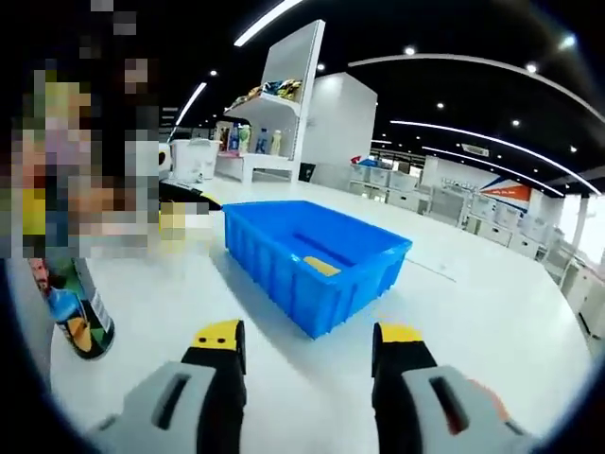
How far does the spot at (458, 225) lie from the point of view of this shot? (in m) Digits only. 1.691
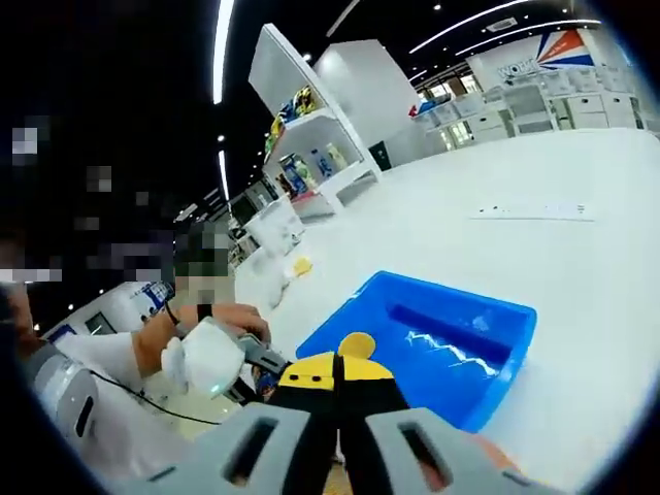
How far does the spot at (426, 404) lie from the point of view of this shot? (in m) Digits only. 0.172
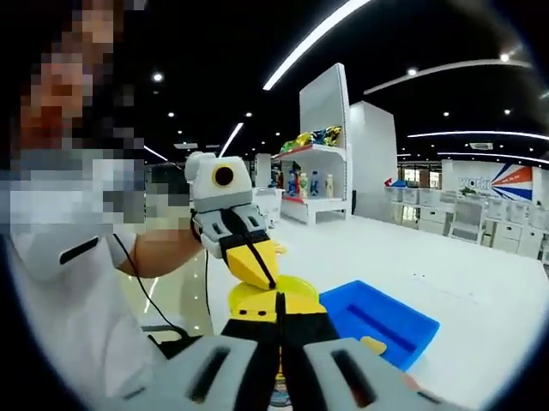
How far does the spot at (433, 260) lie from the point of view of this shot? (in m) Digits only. 0.512
